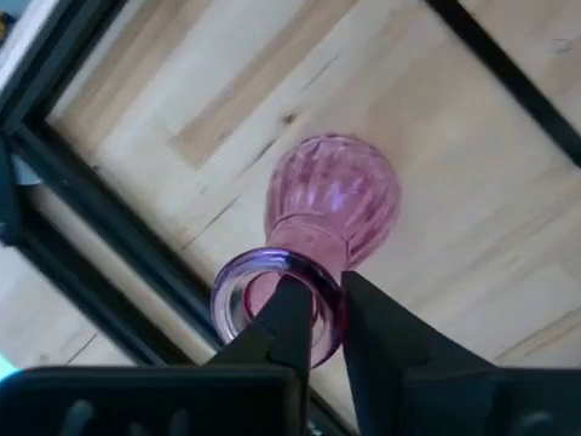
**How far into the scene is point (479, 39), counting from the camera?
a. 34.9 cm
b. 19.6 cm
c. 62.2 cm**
b

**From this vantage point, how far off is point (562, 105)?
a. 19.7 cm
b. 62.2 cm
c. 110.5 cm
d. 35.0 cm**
a

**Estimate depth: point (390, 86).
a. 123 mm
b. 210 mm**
b

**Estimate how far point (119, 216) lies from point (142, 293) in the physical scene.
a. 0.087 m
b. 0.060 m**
b

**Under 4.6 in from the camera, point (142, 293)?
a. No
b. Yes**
a

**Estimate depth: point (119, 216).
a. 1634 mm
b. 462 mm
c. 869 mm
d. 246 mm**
d

